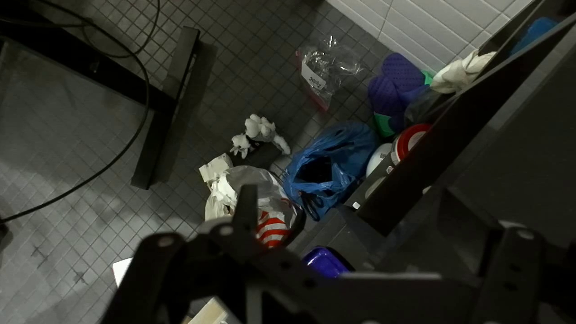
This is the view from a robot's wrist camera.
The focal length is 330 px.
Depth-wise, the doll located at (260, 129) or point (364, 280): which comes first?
Point (364, 280)

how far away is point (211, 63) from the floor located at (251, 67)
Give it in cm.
About 15 cm

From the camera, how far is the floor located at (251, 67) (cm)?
About 121 cm

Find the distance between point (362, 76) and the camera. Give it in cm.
About 115 cm

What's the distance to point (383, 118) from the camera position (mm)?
About 1110 mm

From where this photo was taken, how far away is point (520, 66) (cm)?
About 35 cm

